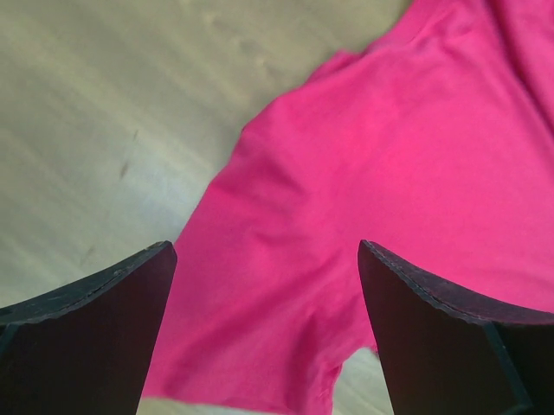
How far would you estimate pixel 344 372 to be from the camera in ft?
0.827

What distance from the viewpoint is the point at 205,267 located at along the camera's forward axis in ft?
0.749

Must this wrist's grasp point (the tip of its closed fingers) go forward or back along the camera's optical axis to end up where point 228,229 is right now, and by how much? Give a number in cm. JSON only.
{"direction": "forward", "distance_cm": 8.4}

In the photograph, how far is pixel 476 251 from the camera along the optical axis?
0.292m

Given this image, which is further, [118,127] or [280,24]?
[280,24]

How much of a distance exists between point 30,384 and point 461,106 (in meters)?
0.344

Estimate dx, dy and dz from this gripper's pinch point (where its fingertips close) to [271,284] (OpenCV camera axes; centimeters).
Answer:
(0.0, 3.5, 8.9)

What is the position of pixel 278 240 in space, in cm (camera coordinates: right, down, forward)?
(-0.1, 2.0, 24.1)

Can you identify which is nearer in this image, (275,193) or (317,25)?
(275,193)

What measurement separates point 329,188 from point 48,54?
21.1 cm

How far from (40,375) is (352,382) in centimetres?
23.3

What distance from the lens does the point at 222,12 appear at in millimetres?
254

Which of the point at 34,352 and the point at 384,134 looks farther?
the point at 384,134

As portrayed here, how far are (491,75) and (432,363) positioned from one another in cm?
32.5

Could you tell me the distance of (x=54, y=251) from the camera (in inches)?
8.28

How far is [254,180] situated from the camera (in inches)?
9.30

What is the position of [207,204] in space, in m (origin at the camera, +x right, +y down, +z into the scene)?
(-0.050, -0.005, 0.234)

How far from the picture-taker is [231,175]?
0.233m

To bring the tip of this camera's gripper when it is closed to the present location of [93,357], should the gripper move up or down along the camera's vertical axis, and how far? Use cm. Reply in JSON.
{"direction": "down", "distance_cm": 2.1}

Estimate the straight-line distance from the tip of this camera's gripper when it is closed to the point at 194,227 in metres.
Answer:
0.097

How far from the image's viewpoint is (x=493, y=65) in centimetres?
31.3

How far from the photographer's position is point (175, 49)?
0.242m

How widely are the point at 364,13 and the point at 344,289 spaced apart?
0.761 feet

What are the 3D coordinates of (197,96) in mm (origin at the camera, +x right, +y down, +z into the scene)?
(-59, -84, 244)

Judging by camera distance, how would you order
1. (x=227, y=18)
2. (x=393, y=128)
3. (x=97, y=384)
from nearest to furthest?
(x=97, y=384) → (x=227, y=18) → (x=393, y=128)

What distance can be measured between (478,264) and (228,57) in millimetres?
268

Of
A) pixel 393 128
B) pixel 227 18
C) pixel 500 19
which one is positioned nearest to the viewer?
pixel 227 18
